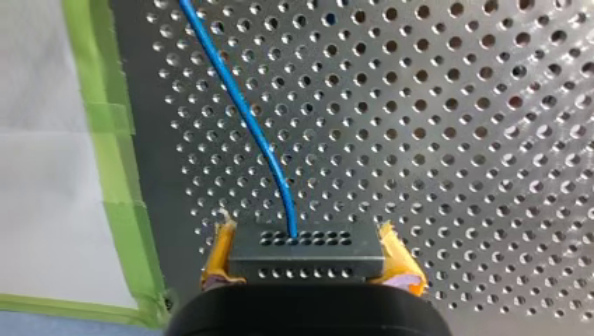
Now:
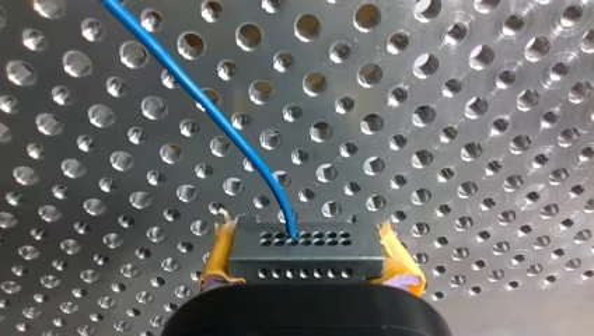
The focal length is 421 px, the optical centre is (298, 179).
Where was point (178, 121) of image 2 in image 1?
[373, 167]
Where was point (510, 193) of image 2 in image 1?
[557, 243]
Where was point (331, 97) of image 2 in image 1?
[455, 167]
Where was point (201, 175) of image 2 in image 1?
[375, 198]
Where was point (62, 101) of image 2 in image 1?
[321, 150]
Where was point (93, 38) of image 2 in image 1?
[347, 124]
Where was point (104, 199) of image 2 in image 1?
[321, 202]
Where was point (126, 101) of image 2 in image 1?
[351, 154]
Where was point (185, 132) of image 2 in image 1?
[374, 174]
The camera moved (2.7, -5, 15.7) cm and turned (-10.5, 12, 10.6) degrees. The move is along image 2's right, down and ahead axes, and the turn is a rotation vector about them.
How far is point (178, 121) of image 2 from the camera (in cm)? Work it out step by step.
Same point in image 1: (373, 167)
Lens distortion: small
Without the rotation = (373, 167) rotated by (10.5, -12, -10.6) degrees = (274, 84)
Disparity in x = 274 − 178 = 96 px
Pixels from centre = 274 − 298 = -24 px
Depth = (focal length × move right − pixels from centre × move ahead) / disparity = (421 × 2.7 − (-24) × 15.7) / 96 = (1136.7 − (-376.8)) / 96 = 1513.5 / 96 = 15.8 cm
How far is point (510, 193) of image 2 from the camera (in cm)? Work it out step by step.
Same point in image 1: (557, 243)
Lens distortion: small
Without the rotation = (557, 243) rotated by (10.5, -12, -10.6) degrees = (448, 127)
Disparity in y = 127 − 193 = -66 px
Pixels from centre = 127 − 179 = -52 px
Depth = (focal length × move down − pixels from centre × move ahead) / disparity = (421 × (-5) − (-52) × 15.7) / (-66) = (-2105 − (-816.4)) / (-66) = -1288.6 / (-66) = 19.5 cm
